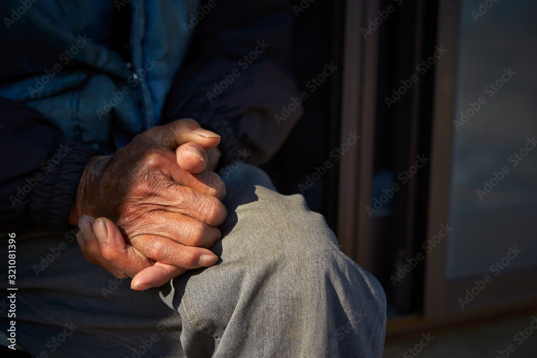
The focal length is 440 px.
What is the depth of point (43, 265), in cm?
41.1
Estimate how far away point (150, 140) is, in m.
0.408
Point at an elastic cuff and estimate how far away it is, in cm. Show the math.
Position in the image: (58, 184)
Endpoints: (40, 226), (78, 143)
Size in the image = √((78 − 40)² + (226 − 143)²) = 91 px
Real size ≈ 8.0 cm
Distance from the camera = focal length × real size ÷ size in the image = 440 × 8.0 ÷ 91 = 38.7 cm
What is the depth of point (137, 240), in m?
0.358
